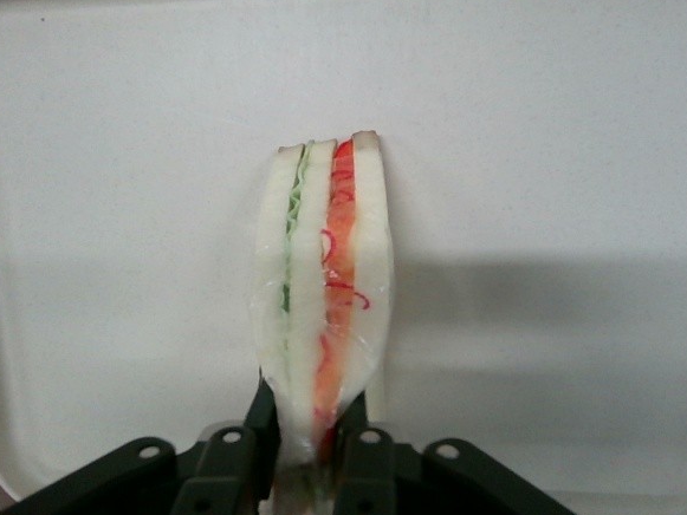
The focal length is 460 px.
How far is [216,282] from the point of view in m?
0.228

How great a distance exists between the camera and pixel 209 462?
0.351 feet

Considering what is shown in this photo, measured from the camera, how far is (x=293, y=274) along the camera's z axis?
153 millimetres

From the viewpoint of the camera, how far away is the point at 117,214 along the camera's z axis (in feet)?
0.745

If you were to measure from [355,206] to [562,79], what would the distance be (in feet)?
0.363

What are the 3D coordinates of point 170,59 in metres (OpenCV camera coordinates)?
(-0.080, -0.092, 0.212)

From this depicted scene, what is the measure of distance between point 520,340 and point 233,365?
0.142 meters

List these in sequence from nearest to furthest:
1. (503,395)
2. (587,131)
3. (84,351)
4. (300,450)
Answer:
(300,450)
(587,131)
(503,395)
(84,351)

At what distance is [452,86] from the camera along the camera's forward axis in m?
0.201

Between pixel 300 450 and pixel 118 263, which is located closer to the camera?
pixel 300 450

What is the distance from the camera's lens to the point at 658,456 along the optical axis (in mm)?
219

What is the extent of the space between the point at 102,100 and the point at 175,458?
0.179 m

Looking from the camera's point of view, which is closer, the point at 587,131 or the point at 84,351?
the point at 587,131

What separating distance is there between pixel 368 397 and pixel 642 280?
135mm

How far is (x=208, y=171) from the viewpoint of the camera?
219 millimetres

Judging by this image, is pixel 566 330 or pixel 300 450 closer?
pixel 300 450

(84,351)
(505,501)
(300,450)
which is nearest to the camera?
(505,501)

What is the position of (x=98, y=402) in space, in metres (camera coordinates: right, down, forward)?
(-0.131, 0.077, 0.246)

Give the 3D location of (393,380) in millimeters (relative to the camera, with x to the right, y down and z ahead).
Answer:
(24, 61, 226)

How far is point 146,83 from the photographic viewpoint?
21.5 centimetres

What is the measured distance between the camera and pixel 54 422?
251 millimetres

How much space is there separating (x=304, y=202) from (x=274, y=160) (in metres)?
0.041
